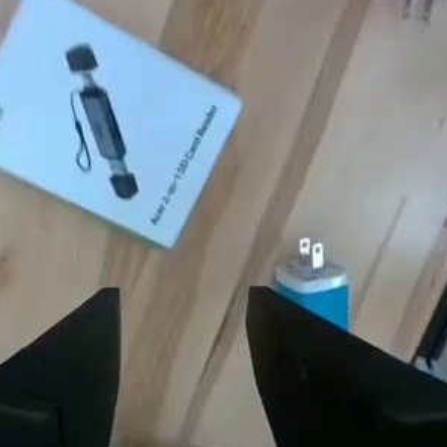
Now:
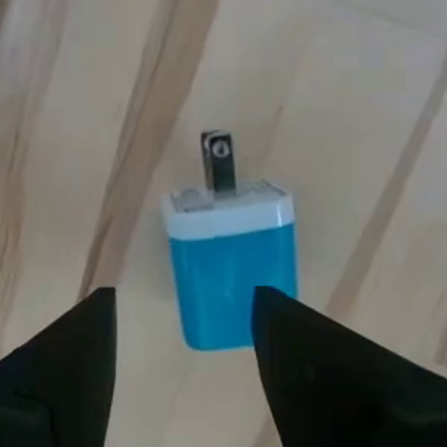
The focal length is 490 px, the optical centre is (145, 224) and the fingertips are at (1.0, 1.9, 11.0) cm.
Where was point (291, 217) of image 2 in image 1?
[346, 282]
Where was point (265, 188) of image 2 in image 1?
[330, 267]
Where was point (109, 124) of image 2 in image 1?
[250, 230]
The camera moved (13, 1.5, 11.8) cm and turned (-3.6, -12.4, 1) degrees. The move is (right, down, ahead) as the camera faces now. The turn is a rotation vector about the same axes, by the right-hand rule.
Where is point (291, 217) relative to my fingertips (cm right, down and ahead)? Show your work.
Same point in image 1: (346, 282)
Lens distortion: small
Without the rotation = (346, 282) rotated by (3.6, 12.4, -1) degrees = (484, 251)
Parallax in x = 484 − 291 = 193 px
Pixels from centre = 484 − 145 = 339 px
Depth = (focal length × move right − pixels from centre × move ahead) ÷ parallax = (490 × 13 − 339 × 11.8) ÷ 193 = (6370 − 4000.2) ÷ 193 = 2369.8 ÷ 193 = 12.3 cm
Right of the camera = (x − centre x) × depth ÷ focal length = (291 − 145) × 12.3 ÷ 490 = 3.7 cm
Down from the camera = (y − centre y) × depth ÷ focal length = (217 − 224) × 12.3 ÷ 490 = -0.2 cm
From the fingertips = (right, down, depth) − fingertips = (3.7, -0.2, 12.3) − (1.0, 1.9, 11.0) = (2.7, -2.1, 1.3) cm
Between the fingers? no
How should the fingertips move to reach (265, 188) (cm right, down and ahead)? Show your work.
Same point in image 1: (330, 267)
Lens distortion: small
Without the rotation = (330, 267) rotated by (3.6, 12.4, -1) degrees = (464, 235)
Parallax in x = 464 − 265 = 199 px
Pixels from centre = 464 − 145 = 319 px
Depth = (focal length × move right − pixels from centre × move ahead) ÷ parallax = (490 × 13 − 319 × 11.8) ÷ 199 = (6370 − 3764.2) ÷ 199 = 2605.8 ÷ 199 = 13.1 cm
Right of the camera = (x − centre x) × depth ÷ focal length = (265 − 145) × 13.1 ÷ 490 = 3.2 cm
Down from the camera = (y − centre y) × depth ÷ focal length = (188 − 224) × 13.1 ÷ 490 = -1.0 cm
From the fingertips = (right, down, depth) − fingertips = (3.2, -1.0, 13.1) − (1.0, 1.9, 11.0) = (2.2, -2.9, 2.1) cm
Between the fingers? no
